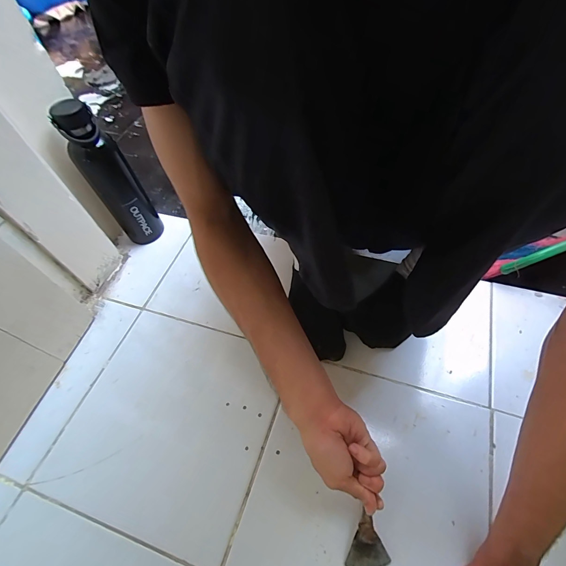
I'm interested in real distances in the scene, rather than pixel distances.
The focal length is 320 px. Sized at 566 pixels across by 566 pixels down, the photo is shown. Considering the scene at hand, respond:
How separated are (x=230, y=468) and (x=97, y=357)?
11.61 inches

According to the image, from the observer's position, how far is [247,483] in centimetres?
42.6

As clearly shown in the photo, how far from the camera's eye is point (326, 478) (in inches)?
13.09

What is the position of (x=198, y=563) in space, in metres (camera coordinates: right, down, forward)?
(-0.102, 0.342, 0.384)

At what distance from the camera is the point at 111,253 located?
64.6 cm

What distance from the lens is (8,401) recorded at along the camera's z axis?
18.56 inches

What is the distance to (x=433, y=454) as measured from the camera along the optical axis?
42.6cm

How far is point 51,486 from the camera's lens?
44.7 cm

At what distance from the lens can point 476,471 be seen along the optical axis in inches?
15.96

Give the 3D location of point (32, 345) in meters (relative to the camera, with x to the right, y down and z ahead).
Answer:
(-0.374, 0.095, 0.495)

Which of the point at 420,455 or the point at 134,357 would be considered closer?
the point at 420,455

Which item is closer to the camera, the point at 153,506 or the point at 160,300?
the point at 153,506

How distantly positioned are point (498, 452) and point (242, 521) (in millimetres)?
350

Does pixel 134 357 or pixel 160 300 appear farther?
pixel 160 300

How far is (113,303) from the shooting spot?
615 mm

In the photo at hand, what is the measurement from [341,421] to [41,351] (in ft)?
1.535

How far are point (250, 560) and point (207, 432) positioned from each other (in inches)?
6.42

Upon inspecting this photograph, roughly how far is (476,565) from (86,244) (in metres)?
0.723

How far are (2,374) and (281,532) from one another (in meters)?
0.432

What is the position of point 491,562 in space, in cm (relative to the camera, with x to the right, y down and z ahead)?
(21.8, 29.4, 31.9)

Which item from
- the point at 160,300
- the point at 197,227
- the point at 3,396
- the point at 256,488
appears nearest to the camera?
the point at 197,227

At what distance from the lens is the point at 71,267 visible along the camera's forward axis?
0.567 meters

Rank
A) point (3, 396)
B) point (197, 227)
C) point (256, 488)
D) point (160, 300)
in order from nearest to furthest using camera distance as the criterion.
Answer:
point (197, 227)
point (256, 488)
point (3, 396)
point (160, 300)
